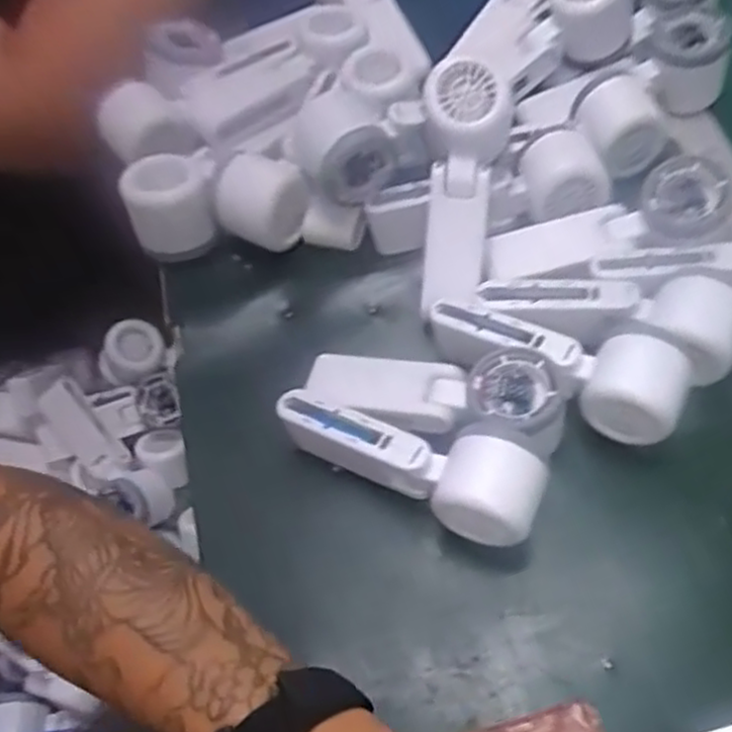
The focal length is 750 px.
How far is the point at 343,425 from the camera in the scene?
0.453m

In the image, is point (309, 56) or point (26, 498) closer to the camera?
point (26, 498)

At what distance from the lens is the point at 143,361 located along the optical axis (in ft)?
2.697

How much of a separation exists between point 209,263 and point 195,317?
4.2cm

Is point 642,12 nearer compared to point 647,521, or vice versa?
point 647,521

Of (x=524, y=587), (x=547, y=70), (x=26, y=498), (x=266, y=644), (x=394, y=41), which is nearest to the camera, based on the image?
(x=266, y=644)

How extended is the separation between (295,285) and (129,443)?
32.9 centimetres

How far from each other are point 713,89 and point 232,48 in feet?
1.214

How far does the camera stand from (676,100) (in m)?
0.599

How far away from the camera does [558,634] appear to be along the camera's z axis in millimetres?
398

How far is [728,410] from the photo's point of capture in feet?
1.470

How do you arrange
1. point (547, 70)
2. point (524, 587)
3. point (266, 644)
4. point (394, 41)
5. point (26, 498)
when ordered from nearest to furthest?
1. point (266, 644)
2. point (26, 498)
3. point (524, 587)
4. point (547, 70)
5. point (394, 41)

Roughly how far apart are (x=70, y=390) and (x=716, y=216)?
1.961ft

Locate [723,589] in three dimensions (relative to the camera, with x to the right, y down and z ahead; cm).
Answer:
(20.7, 12.9, 40.0)

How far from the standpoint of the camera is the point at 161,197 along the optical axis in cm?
55.6

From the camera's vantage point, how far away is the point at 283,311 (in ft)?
1.827

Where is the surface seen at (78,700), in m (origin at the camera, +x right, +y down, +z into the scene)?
(-0.273, 0.321, 0.716)

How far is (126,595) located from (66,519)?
0.051m

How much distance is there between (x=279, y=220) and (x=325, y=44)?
0.501 feet

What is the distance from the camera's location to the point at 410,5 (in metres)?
0.803

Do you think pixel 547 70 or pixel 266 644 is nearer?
pixel 266 644

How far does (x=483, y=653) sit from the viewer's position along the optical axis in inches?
15.62

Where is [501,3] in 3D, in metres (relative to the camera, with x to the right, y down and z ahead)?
(0.113, -0.283, 0.651)
